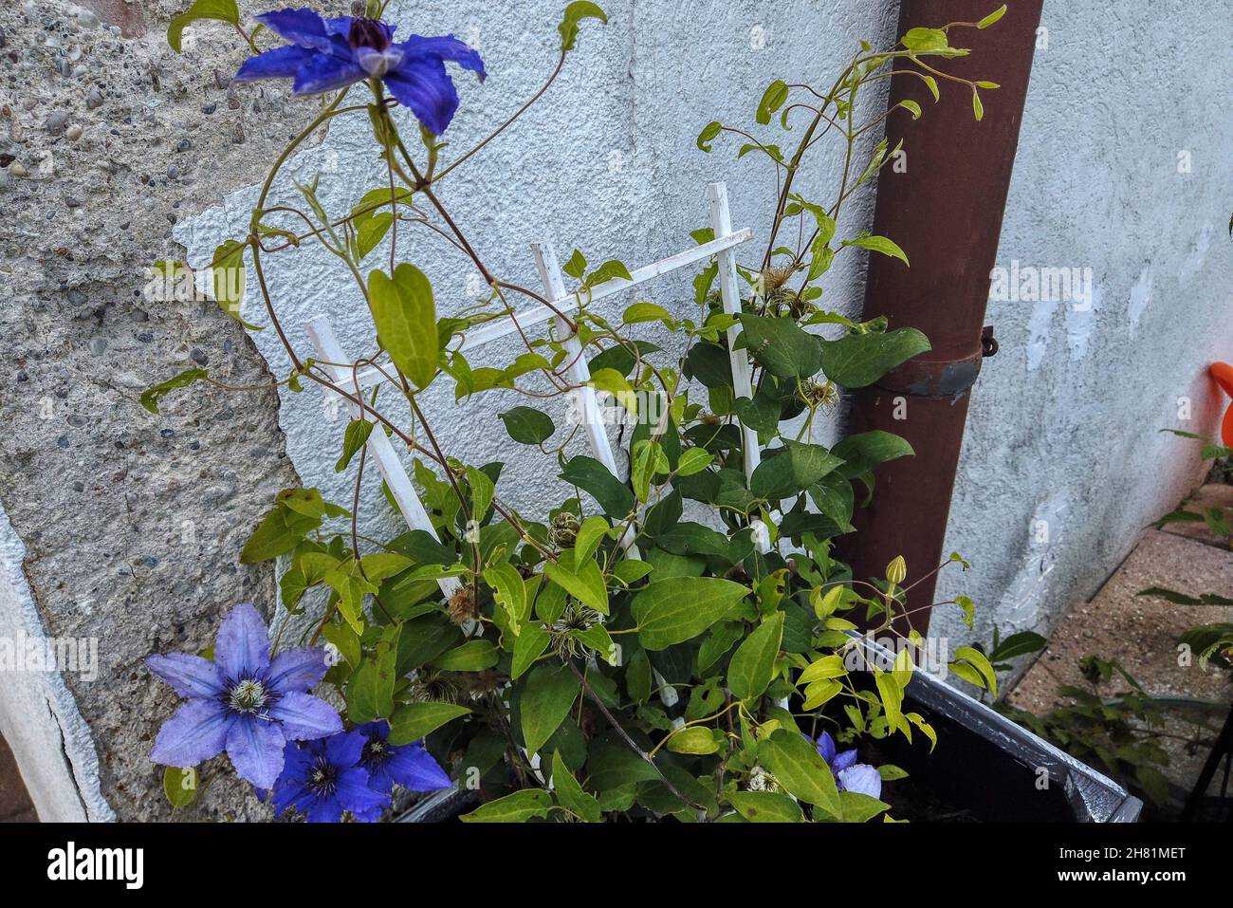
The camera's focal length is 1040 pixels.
* **the yellow-green leaf at pixel (406, 321) overall length (inches):** 2
* **the white wooden trellis at pixel (574, 361) measured width (inches):** 12
* **width of the purple clematis flower at pixel (242, 701) in scene (inches):** 5
* **the purple clematis flower at pixel (242, 701) camera depth (inches):** 28
* **the purple clematis flower at pixel (242, 701) to the blue clematis flower at pixel (364, 61) straight line (inches):** 17
